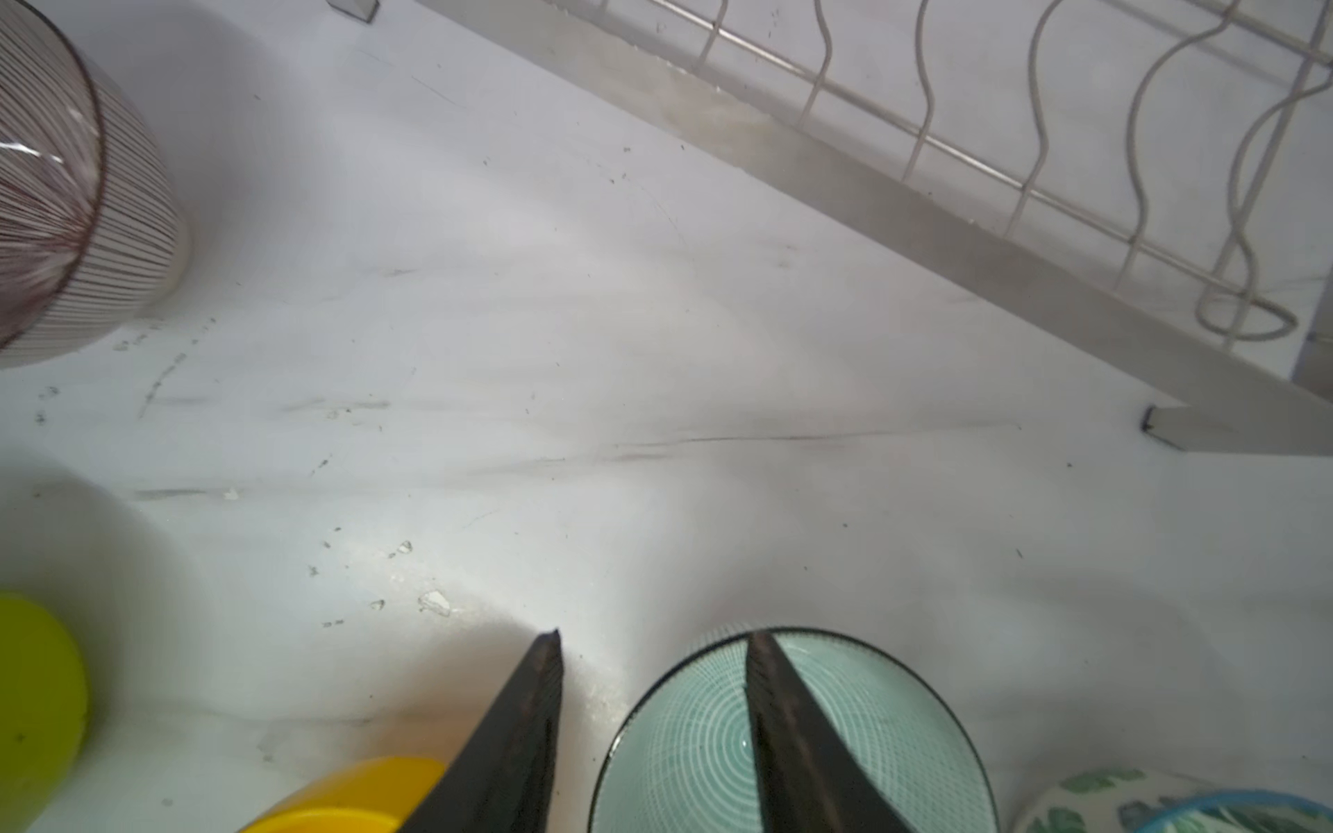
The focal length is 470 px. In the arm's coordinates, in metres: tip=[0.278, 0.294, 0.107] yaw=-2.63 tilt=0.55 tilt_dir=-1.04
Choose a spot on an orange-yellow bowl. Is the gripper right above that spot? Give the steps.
Orange-yellow bowl: at (345, 793)
Spot straight below the gripper: (648, 548)
Gap right in the picture ~ -0.089 m
Gap up in the picture ~ -0.056 m
Picture right, in the arm's axes = (cos(yaw), sin(yaw)) = (cos(-2.63), sin(-2.63)) = (-0.872, -0.490)
Picture up, in the arm's axes = (-sin(yaw), cos(yaw)) = (0.490, -0.872)
Move = gap right * picture right + gap up * picture up = -0.089 * (-0.872, -0.490) + (-0.056) * (0.490, -0.872) = (0.050, 0.092) m
New position = tip + move = (0.278, 0.294) + (0.050, 0.092) = (0.328, 0.386) m
Length of the move = sqrt(0.050**2 + 0.092**2) = 0.105 m
Lined up (within 0.02 m)? 0.105 >= 0.02, so no
